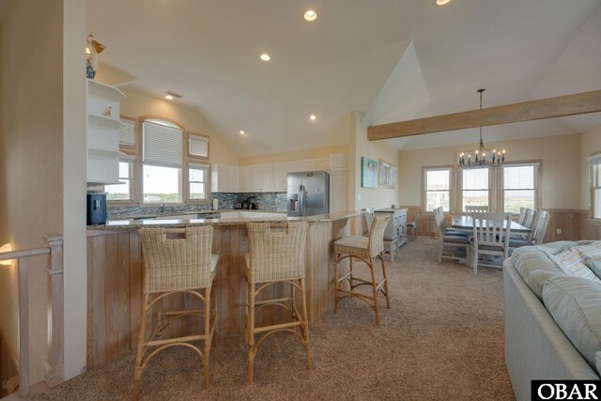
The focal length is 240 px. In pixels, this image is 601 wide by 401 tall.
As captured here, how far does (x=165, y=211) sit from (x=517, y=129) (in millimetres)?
8287

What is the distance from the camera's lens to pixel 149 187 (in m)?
4.71

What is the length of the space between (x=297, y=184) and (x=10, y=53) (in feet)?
14.2

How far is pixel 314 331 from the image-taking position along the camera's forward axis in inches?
84.9

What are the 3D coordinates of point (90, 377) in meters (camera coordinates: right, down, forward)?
(-1.40, 1.18, 1.62)

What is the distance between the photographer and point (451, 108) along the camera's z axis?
5551 mm

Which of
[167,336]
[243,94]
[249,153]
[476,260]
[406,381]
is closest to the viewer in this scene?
[406,381]

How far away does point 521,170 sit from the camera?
241 inches

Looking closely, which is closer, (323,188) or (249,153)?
(323,188)

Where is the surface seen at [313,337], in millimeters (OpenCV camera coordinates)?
(108, 1168, 2066)

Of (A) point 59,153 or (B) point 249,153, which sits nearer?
(A) point 59,153

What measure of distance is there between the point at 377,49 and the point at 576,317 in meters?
3.60

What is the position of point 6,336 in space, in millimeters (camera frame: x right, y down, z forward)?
(-3628, 1678, 2990)

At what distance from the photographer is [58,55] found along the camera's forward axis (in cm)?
165

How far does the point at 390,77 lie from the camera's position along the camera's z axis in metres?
3.80

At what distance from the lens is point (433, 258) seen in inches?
184

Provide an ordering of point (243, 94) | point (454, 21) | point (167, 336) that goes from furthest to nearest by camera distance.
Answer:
point (243, 94) > point (454, 21) > point (167, 336)

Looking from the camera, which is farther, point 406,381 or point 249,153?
point 249,153

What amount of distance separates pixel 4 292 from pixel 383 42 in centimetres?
592

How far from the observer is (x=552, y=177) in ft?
18.9

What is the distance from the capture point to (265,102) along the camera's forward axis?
15.9ft

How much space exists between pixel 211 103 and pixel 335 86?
107 inches

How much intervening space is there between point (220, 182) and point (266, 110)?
2.08 metres
